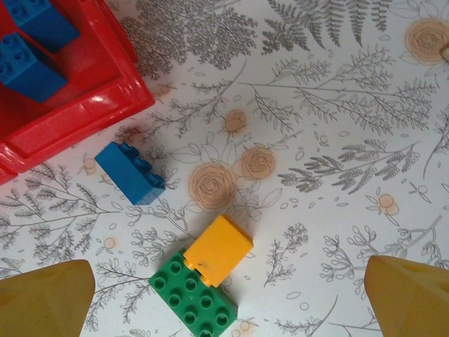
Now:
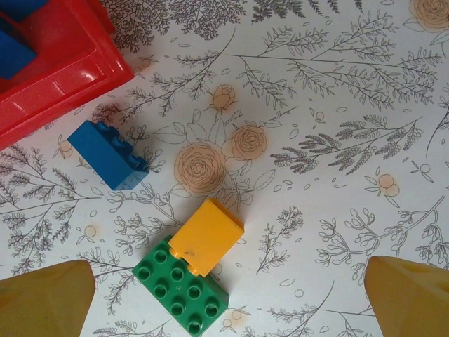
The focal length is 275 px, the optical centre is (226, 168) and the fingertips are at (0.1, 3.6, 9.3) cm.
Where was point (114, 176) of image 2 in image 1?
[134, 192]
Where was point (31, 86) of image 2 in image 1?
[64, 111]
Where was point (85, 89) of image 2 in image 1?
[112, 114]
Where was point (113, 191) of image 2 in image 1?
[132, 206]
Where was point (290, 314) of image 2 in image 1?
[295, 326]
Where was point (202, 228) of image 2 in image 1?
[214, 242]
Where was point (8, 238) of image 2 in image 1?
[34, 248]
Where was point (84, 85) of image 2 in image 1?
[110, 110]
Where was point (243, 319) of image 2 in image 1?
[250, 330]
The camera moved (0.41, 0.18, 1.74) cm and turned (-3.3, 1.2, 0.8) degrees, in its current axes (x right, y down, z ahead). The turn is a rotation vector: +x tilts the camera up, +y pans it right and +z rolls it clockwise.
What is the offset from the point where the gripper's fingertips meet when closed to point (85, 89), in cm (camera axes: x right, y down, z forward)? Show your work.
In image 1: (112, 114)
Lens distortion: small
Corrected for the turn = (112, 114) rotated by (3.3, -1.2, -0.8) degrees = (103, 98)
Disparity in x = 103 - 85 = 18 px
Pixels from centre = 103 - 226 = -123 px
Depth = (focal length * move right - pixels from centre * move ahead) / disparity = (275 * 0.41 - (-123) * 1.74) / 18 = (112.75 - (-214.02)) / 18 = 326.77 / 18 = 18.2 cm
Right of the camera = (x - centre x) * depth / focal length = (85 - 226) * 18.2 / 275 = -9.3 cm
Down from the camera = (y - centre y) * depth / focal length = (89 - 168) * 18.2 / 275 = -5.2 cm
Offset = (right, down, depth) - fingertips = (-9.3, -5.2, 18.2) - (0.1, 3.6, 9.3) = (-9.4, -8.8, 8.9) cm
Would the fingertips close on that exact spot? no
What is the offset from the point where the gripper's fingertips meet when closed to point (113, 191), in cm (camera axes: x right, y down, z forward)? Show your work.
In image 1: (132, 206)
Lens distortion: small
Corrected for the turn = (132, 206) rotated by (3.3, -1.2, -0.8) degrees = (127, 192)
Disparity in x = 127 - 113 = 14 px
Pixels from centre = 127 - 226 = -99 px
Depth = (focal length * move right - pixels from centre * move ahead) / disparity = (275 * 0.41 - (-99) * 1.74) / 14 = (112.75 - (-172.26)) / 14 = 285.01 / 14 = 20.4 cm
Right of the camera = (x - centre x) * depth / focal length = (113 - 226) * 20.4 / 275 = -8.4 cm
Down from the camera = (y - centre y) * depth / focal length = (191 - 168) * 20.4 / 275 = 1.7 cm
Offset = (right, down, depth) - fingertips = (-8.4, 1.7, 20.4) - (0.1, 3.6, 9.3) = (-8.5, -1.9, 11.1) cm
Would the fingertips close on that exact spot? no
